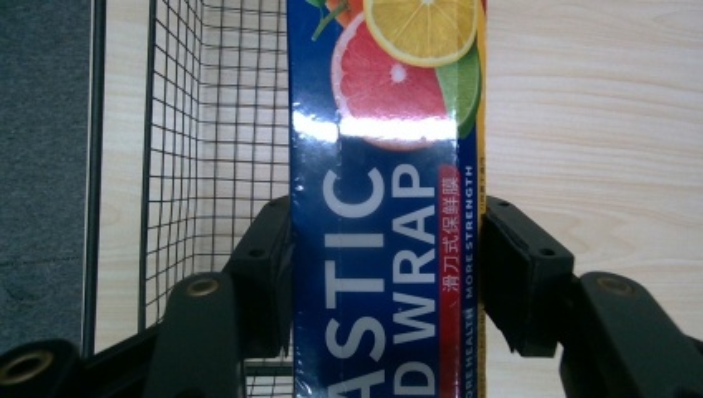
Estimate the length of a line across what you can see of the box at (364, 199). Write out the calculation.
True span ≈ 3.9 cm
Opposite edges: (292, 199), (483, 199)
Apparent span = 483 - 292 = 191 px
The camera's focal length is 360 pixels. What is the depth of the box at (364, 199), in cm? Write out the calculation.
Distance = focal length * true span / apparent span = 360 * 3.9 / 191 = 7.4 cm
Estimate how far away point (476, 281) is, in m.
0.07
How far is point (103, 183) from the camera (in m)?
0.24
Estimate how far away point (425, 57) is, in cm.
7.3
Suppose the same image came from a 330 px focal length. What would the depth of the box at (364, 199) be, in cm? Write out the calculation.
Distance = focal length * true span / apparent span = 330 * 3.9 / 191 = 6.7 cm
